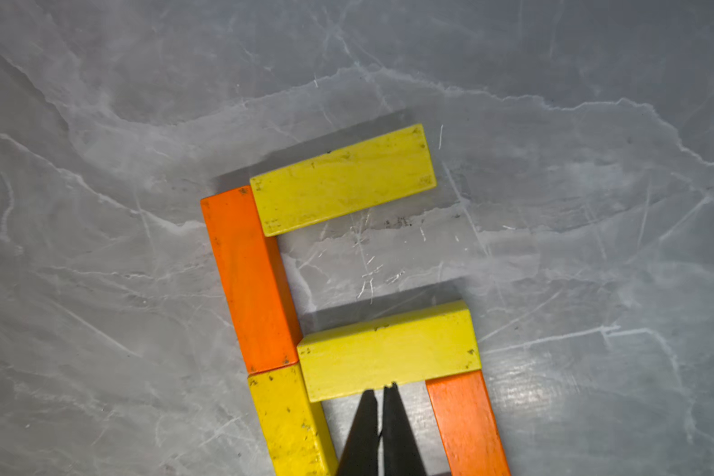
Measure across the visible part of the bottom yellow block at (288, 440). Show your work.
True size ≈ 3.3 cm
Opposite edges: (268, 447), (327, 429)
Apparent size = √((327 - 268)² + (447 - 429)²) = 62 px
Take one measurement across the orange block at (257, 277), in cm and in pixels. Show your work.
True size ≈ 3.2 cm
Opposite edges: (223, 287), (284, 270)
Apparent size = √((284 - 223)² + (287 - 270)²) = 63 px
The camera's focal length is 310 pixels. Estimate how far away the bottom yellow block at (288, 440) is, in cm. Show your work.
Depth = focal length × true size / apparent size = 310 × 3.3 / 62 = 16.5 cm
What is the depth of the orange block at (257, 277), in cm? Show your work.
Depth = focal length × true size / apparent size = 310 × 3.2 / 63 = 15.7 cm
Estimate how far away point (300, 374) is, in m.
0.16
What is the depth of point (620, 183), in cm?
15.2
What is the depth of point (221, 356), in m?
0.18
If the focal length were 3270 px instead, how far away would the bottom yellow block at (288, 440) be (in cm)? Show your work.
Depth = focal length × true size / apparent size = 3270 × 3.3 / 62 = 174.0 cm
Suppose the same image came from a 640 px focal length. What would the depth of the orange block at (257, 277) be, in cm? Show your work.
Depth = focal length × true size / apparent size = 640 × 3.2 / 63 = 32.5 cm
